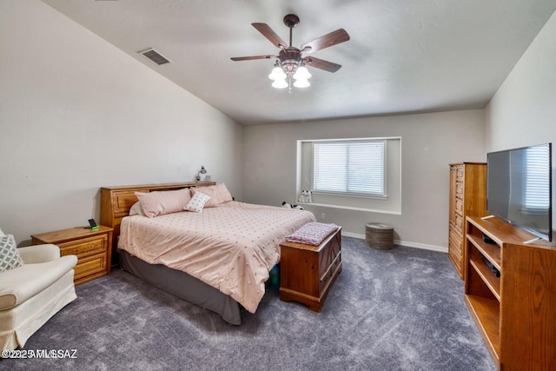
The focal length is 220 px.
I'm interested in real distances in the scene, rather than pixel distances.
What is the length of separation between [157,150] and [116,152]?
0.61 meters

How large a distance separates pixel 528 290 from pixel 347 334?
3.87 ft

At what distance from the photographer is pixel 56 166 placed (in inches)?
101

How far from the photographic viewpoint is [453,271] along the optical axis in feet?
9.42

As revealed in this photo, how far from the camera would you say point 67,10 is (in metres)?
2.45

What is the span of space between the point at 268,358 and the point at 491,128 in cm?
388

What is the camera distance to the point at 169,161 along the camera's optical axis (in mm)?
3846

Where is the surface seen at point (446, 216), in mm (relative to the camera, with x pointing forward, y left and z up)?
(3596, -2726, -507)

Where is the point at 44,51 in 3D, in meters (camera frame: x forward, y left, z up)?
(2.43, 2.55, 1.46)

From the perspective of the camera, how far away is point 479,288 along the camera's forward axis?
215 centimetres

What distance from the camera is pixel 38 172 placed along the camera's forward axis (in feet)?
8.00

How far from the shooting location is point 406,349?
5.31 ft

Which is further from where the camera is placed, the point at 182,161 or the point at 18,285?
the point at 182,161

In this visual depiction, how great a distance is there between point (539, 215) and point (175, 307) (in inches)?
113

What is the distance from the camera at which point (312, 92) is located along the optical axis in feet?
11.0

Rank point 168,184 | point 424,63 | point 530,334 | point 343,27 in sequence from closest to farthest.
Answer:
1. point 530,334
2. point 343,27
3. point 424,63
4. point 168,184

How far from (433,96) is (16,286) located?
469 centimetres

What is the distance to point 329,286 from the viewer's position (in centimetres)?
238

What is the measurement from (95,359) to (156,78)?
358 cm

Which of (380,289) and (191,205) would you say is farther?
(191,205)

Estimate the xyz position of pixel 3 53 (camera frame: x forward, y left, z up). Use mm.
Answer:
(2182, 2697, 1299)

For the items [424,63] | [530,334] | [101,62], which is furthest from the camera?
[101,62]

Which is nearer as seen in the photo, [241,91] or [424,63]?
[424,63]
